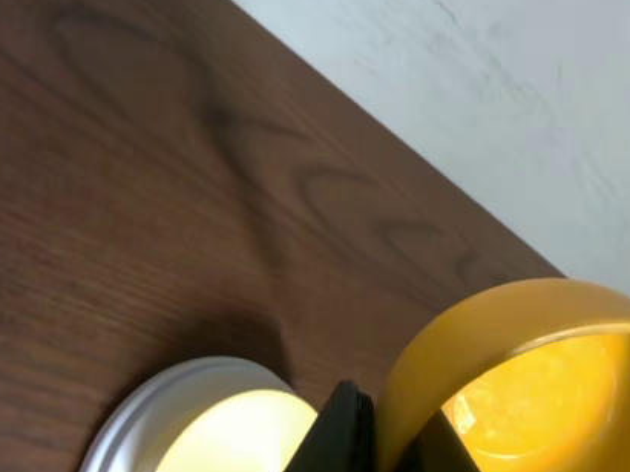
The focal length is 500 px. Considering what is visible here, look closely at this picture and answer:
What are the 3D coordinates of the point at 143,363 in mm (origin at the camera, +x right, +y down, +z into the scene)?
(-104, 79, 325)

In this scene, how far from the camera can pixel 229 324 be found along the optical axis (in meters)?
0.37

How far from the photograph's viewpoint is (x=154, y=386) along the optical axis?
31.1cm

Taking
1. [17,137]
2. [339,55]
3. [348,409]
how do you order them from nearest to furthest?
[348,409]
[17,137]
[339,55]

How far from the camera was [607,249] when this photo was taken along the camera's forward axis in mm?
648

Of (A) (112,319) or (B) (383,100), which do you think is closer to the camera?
(A) (112,319)

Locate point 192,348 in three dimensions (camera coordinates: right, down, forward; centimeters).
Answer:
(-8.0, 7.5, 34.6)

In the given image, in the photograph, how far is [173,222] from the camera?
34.8 cm

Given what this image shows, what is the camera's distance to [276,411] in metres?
0.29

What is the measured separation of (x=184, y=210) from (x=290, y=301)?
109mm

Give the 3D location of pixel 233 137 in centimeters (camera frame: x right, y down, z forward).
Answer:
(-5.9, -7.4, 38.5)

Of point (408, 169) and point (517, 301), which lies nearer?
point (517, 301)

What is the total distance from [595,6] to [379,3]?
0.507 ft

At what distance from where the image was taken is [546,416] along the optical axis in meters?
0.12

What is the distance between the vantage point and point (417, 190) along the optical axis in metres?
0.53

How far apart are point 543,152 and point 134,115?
38.1 centimetres

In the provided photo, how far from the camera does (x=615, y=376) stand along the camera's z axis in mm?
114

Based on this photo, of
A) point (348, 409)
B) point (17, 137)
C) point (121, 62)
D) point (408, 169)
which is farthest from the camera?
point (408, 169)

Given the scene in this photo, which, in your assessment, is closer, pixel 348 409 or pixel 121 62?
pixel 348 409

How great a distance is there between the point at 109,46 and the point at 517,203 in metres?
0.46

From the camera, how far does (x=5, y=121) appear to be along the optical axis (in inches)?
11.55

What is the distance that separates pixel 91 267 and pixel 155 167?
0.249 ft

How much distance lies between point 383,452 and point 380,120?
45.1 centimetres
